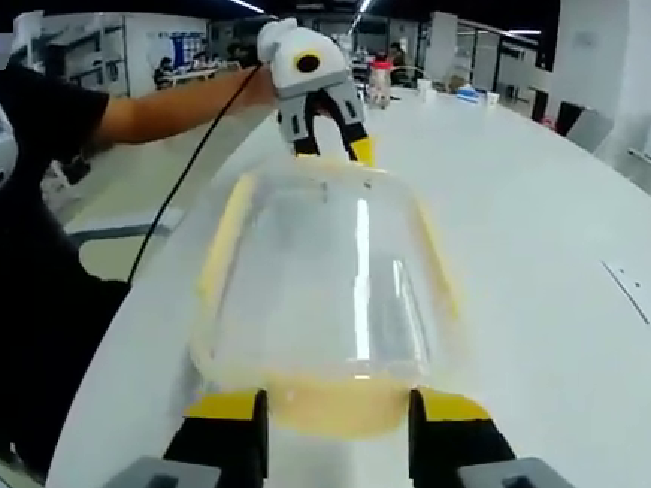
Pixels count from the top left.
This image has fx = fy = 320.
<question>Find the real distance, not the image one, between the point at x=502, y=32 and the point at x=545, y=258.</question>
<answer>6.82 m</answer>
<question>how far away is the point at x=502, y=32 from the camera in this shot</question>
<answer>4.51 m</answer>
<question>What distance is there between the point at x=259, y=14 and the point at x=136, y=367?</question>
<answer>7.24 m</answer>
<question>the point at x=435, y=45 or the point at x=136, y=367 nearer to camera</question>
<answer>the point at x=136, y=367</answer>
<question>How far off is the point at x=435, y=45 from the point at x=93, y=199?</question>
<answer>6.32 m</answer>
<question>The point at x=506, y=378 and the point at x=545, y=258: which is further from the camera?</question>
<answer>the point at x=545, y=258</answer>
